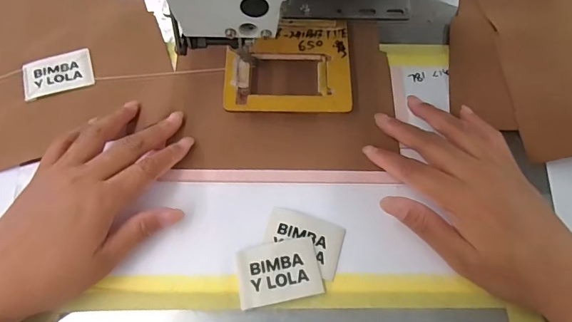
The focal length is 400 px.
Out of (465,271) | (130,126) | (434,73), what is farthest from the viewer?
(434,73)

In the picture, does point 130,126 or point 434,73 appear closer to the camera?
point 130,126

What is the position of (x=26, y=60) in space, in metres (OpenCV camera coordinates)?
(-0.235, -0.091, 0.363)

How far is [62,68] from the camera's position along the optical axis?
355 mm

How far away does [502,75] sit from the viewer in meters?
0.35

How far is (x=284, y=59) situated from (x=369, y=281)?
196 mm

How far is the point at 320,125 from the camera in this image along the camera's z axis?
0.34 m

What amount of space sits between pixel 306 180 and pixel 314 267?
0.07 meters

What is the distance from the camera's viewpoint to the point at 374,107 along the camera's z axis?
349mm

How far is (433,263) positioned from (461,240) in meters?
0.04

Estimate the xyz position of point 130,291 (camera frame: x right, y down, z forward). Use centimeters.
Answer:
(-10.8, 9.1, 28.0)

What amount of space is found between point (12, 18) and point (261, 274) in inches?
13.18

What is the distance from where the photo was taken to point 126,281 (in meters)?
0.28

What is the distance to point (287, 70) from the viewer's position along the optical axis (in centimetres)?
36.1

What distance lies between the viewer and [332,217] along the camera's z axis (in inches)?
12.16

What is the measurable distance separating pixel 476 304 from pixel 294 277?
0.430 feet

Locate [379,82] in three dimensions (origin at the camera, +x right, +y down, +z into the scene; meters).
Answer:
(0.085, -0.071, 0.363)

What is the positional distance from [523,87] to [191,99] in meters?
0.28

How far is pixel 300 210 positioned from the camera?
1.017ft

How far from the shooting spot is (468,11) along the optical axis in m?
0.39

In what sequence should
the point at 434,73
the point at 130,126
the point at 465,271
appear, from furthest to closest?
the point at 434,73
the point at 130,126
the point at 465,271

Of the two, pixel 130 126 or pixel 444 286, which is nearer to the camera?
pixel 444 286
